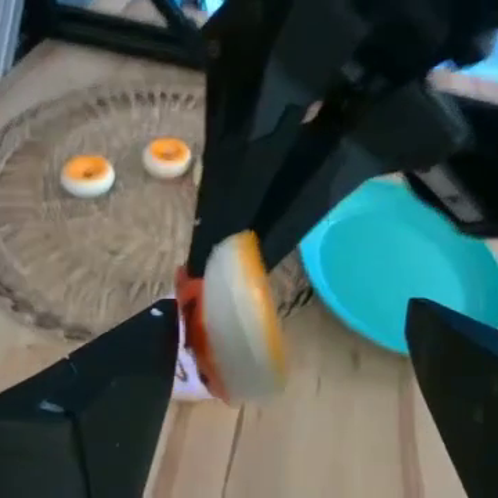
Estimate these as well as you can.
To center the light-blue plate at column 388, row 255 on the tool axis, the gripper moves 112mm to the right and 105mm down.
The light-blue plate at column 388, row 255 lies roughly 347mm from the fingertips.
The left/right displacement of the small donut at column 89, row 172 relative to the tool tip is 175mm to the left.
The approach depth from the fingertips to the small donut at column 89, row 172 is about 332mm.
